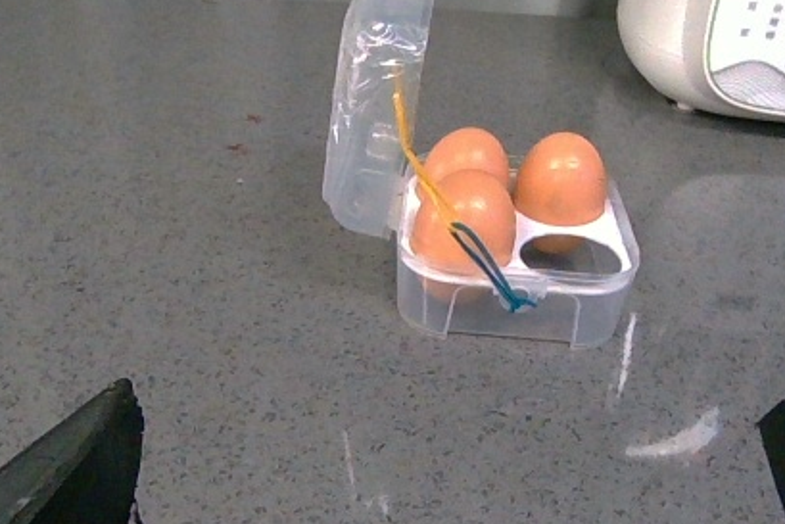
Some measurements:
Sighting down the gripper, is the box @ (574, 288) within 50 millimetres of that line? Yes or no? No
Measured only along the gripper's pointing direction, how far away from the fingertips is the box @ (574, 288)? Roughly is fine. 18 centimetres
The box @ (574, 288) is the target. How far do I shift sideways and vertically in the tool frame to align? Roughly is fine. 7 centimetres to the right, then 10 centimetres down
